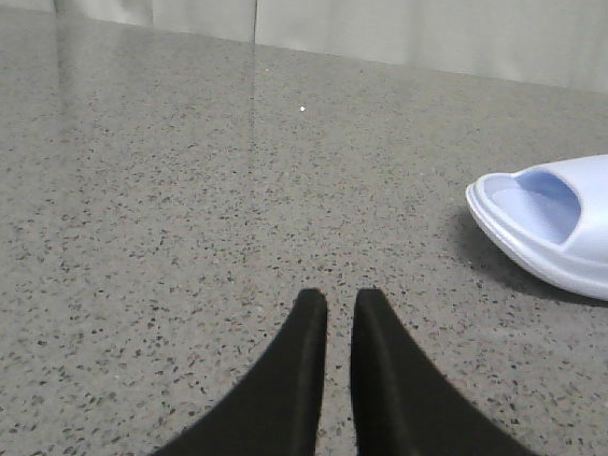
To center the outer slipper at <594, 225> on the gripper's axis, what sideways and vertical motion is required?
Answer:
0.120 metres right and 0.037 metres down
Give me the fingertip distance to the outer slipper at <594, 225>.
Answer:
approximately 0.178 metres
